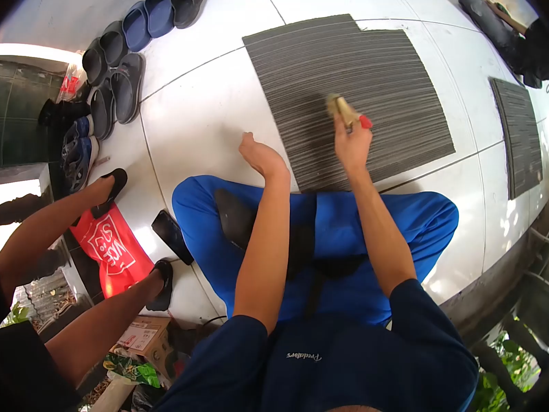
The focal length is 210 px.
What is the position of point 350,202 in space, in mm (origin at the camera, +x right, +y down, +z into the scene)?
(175, -7, 460)

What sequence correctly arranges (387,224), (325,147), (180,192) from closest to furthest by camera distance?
(387,224) < (180,192) < (325,147)

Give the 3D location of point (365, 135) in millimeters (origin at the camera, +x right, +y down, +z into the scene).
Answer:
(180, -138, 369)

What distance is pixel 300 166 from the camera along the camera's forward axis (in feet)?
1.611

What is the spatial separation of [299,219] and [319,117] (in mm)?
247

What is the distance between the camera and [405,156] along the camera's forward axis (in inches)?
18.45

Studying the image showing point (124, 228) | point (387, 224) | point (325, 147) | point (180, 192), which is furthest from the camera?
point (124, 228)

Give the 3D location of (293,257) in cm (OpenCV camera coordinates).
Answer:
(4.1, 10.8, 43.5)

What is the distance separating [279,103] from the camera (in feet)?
1.542

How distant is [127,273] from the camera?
59.0cm

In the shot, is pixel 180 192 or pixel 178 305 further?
pixel 178 305

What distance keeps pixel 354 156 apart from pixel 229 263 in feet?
1.070

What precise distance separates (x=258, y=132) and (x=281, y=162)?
169mm

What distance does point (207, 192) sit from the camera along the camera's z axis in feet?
1.301

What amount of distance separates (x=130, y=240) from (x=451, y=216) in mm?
910

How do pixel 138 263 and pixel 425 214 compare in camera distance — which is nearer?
pixel 425 214

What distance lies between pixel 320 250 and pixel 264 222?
14.7 cm

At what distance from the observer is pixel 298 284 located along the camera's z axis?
42.4 centimetres

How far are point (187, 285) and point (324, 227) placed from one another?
18.18 inches

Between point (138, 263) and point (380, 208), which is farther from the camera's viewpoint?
point (138, 263)

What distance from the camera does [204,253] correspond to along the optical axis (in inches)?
16.52

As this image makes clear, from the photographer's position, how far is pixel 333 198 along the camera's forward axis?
0.465 meters

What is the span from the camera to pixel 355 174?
14.93 inches
